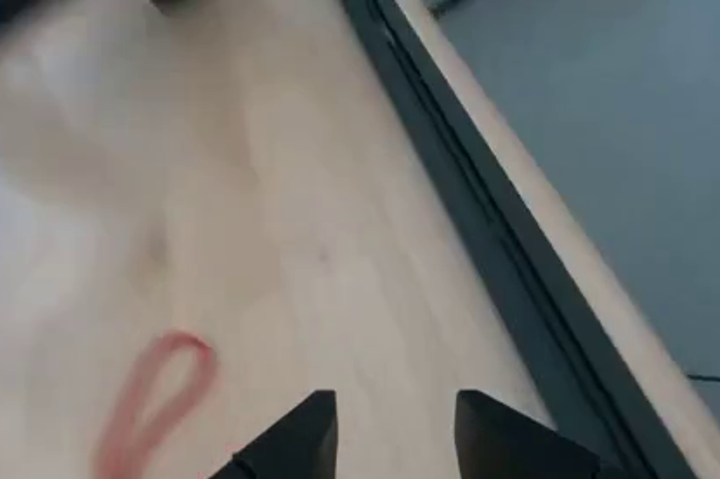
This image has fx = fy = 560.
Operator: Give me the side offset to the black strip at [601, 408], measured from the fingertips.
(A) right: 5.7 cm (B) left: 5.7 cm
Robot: (A)
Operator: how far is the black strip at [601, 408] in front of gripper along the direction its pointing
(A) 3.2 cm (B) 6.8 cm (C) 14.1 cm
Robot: (A)
